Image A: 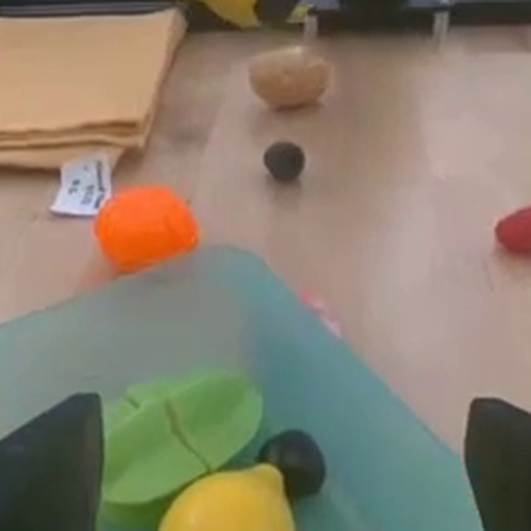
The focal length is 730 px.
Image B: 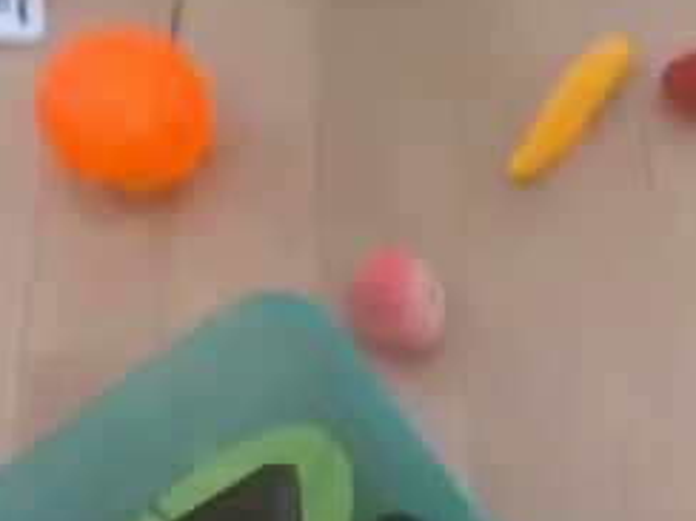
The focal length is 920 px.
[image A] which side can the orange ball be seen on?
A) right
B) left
B)
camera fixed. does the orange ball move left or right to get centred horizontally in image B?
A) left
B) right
B)
